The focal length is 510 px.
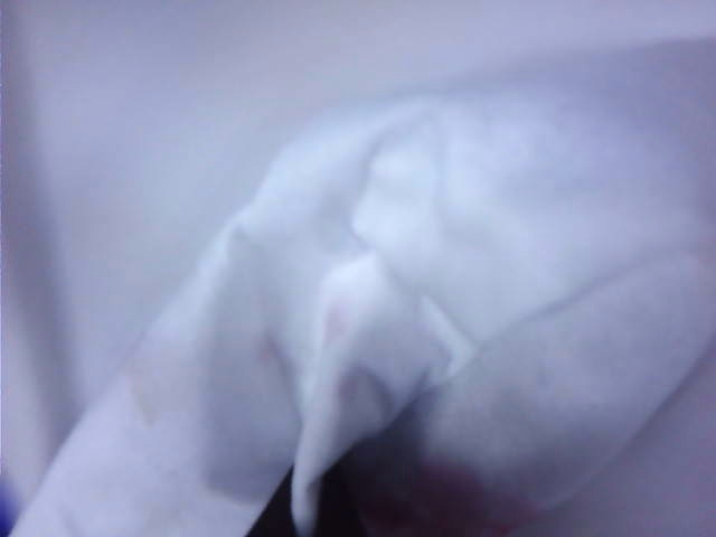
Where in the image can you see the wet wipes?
[448, 290]

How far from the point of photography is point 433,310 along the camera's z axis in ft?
0.31

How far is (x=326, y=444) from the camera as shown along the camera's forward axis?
9.2cm

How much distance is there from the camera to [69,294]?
0.13 metres

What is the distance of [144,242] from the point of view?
116 millimetres

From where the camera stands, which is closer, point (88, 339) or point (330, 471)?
point (330, 471)

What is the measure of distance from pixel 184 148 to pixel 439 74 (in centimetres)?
5.7

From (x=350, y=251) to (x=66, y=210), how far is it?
76mm

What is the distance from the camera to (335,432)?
9.3 centimetres

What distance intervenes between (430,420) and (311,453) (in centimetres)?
2.3

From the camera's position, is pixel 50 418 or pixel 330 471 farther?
pixel 50 418

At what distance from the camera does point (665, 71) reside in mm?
76

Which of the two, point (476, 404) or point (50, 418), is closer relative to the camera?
point (476, 404)

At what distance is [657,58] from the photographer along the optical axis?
0.08m

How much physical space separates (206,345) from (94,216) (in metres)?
0.05

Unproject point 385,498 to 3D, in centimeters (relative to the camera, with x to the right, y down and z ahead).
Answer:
(0.4, 4.3, 9.5)

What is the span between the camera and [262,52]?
10.2 centimetres

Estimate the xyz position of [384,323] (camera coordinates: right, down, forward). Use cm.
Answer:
(0.4, 1.1, 9.4)
